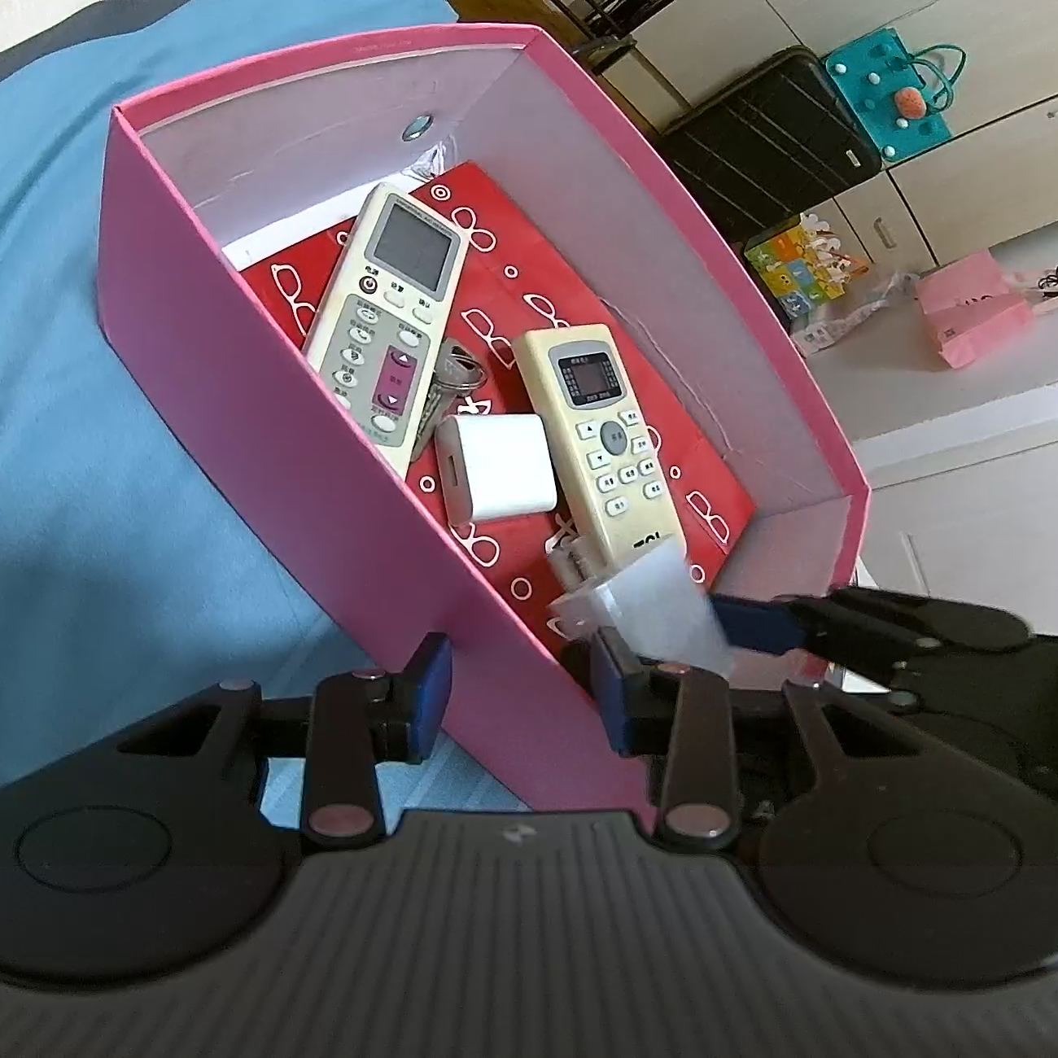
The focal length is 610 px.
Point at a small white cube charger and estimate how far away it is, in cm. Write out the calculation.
Pixel: (500, 469)
Edge pixels: (440, 478), (549, 456)
Size in the image = sqrt((549 - 440)**2 + (478 - 456)**2) = 111 px
True size ~ 4.4 cm
Distance = focal length * true size / size in the image = 610 * 4.4 / 111 = 24.2 cm
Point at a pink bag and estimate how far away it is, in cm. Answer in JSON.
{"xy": [972, 318], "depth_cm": 106.0}
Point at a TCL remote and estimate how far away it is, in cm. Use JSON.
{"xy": [610, 432], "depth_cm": 25.0}
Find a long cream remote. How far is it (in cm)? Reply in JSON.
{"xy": [391, 310], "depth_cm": 21.9}
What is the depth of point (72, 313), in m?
0.173
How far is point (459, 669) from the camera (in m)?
0.165
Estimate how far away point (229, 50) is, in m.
0.235
